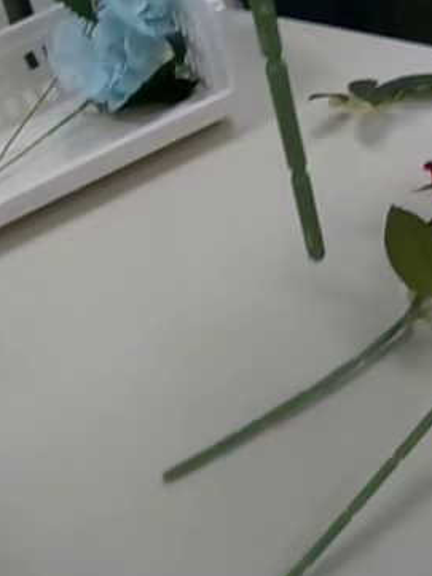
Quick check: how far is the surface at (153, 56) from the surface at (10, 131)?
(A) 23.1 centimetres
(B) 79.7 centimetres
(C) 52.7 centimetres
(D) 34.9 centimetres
A
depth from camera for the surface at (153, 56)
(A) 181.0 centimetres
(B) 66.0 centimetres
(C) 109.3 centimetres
B
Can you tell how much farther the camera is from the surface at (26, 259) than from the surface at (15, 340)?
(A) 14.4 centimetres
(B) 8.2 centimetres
B
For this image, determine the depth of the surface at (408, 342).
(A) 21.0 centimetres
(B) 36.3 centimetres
B
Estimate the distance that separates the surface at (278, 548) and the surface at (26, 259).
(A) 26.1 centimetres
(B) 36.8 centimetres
B
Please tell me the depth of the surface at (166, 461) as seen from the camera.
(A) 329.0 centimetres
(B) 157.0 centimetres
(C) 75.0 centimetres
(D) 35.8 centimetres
D
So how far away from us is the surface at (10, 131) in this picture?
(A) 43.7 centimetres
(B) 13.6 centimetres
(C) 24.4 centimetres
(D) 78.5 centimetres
D
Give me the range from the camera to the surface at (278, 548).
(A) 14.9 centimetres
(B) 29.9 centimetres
B
